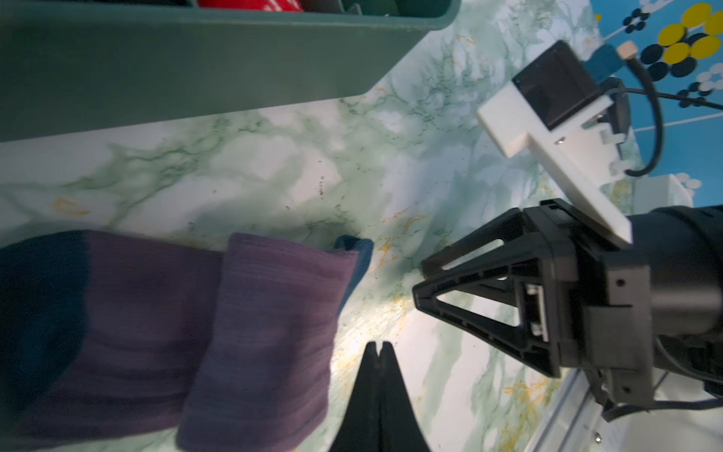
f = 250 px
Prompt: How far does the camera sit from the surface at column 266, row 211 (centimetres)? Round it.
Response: It's 15 centimetres away.

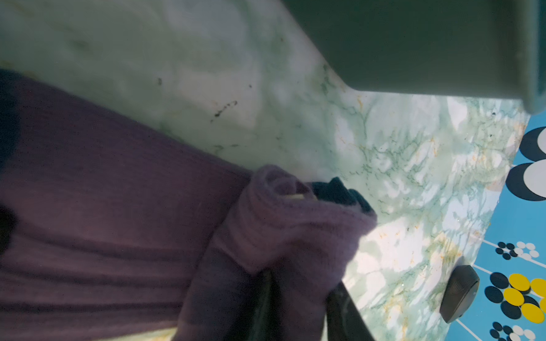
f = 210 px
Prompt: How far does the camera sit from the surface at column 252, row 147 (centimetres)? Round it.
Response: It's 11 centimetres away.

